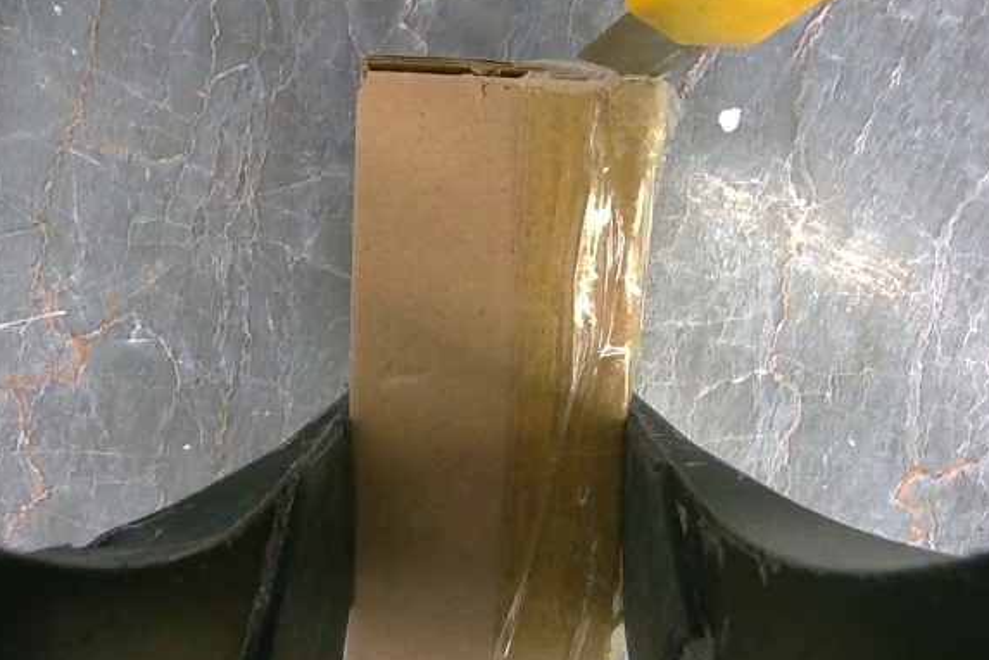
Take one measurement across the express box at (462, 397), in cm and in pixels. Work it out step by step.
True size ≈ 5.1 cm
Opposite edges: (350, 394), (631, 402)
Size in pixels = √((631 - 350)² + (402 - 394)²) = 281 px
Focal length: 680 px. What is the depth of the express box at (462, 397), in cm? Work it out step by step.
Distance = focal length × true size / size in pixels = 680 × 5.1 / 281 = 12.3 cm
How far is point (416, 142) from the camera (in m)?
0.11
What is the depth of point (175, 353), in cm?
21.4
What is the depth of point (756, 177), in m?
0.20
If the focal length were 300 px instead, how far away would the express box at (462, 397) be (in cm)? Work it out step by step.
Distance = focal length × true size / size in pixels = 300 × 5.1 / 281 = 5.4 cm
